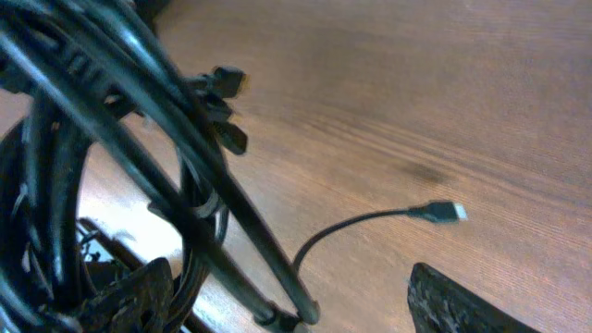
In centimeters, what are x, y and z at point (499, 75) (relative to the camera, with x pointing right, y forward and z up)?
(23.9, 34.5, 10.5)

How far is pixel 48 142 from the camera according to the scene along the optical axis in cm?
8.6

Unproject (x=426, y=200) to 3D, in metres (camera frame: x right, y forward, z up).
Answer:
(0.152, 0.341, -0.039)

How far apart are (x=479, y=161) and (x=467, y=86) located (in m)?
0.095

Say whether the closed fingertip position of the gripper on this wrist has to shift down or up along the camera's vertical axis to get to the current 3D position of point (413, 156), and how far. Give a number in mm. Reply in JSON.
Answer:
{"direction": "up", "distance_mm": 46}

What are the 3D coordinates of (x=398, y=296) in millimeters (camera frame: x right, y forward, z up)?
(115, 327, -143)

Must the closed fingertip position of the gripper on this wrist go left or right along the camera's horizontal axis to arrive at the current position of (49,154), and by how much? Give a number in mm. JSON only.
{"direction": "left", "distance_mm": 71}

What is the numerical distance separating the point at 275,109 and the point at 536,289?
38.4 cm

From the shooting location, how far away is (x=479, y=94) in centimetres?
34.8

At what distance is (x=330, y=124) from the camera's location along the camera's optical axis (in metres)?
0.425

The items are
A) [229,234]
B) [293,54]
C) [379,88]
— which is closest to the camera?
[379,88]

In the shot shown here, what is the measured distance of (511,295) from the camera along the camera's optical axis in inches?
11.21

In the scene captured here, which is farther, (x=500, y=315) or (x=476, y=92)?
(x=476, y=92)

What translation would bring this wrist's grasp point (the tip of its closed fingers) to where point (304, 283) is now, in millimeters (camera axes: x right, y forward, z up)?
(14, 282, -113)

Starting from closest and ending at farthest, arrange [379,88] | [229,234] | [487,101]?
[487,101], [379,88], [229,234]

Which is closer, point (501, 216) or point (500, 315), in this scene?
point (500, 315)

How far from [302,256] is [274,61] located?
0.321 m

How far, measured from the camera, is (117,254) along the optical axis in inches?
21.45

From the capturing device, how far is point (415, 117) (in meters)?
0.374

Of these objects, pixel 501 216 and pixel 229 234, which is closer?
pixel 501 216

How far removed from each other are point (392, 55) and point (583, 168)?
0.246 meters

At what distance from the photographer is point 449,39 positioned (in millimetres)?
384

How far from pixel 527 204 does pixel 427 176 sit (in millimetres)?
97

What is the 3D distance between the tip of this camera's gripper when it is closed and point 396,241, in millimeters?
280

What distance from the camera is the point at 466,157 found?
33.5 cm

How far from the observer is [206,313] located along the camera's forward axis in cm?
42.8

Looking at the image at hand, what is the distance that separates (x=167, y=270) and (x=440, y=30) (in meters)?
0.435
